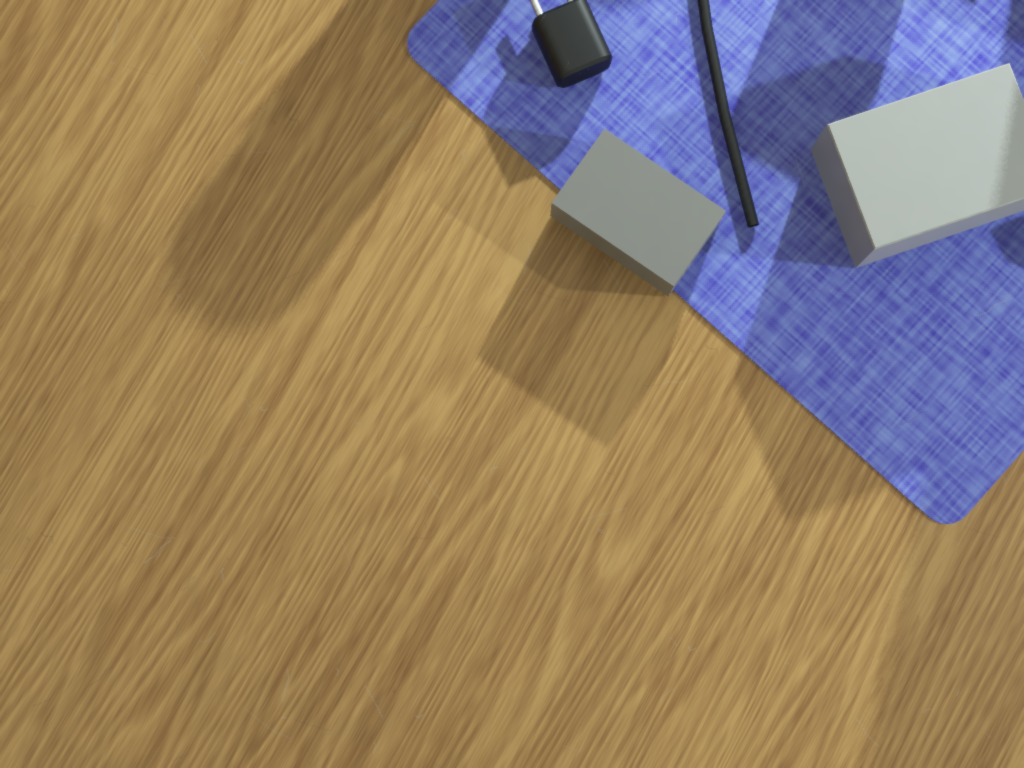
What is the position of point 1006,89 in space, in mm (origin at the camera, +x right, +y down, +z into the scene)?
(259, -155, 882)

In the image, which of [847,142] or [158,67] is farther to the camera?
[158,67]

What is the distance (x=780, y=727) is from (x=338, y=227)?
1.180 ft

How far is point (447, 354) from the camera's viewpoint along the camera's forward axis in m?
0.915

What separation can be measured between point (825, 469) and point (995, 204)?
0.542 ft

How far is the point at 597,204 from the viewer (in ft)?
2.931

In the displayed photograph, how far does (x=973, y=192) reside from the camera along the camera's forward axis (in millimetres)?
874

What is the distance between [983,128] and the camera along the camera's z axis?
34.60 inches

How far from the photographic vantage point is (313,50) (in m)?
0.937

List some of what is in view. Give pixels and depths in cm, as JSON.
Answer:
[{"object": "block", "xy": [636, 212], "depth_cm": 89.3}]

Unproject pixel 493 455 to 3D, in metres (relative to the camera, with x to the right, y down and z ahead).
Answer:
(-0.010, 0.039, 0.908)

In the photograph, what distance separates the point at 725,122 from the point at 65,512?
417 millimetres

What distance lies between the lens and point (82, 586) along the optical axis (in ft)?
2.949

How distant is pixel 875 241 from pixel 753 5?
0.163 m

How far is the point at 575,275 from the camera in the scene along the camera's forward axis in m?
0.921

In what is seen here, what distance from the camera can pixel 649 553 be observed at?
90.1 cm
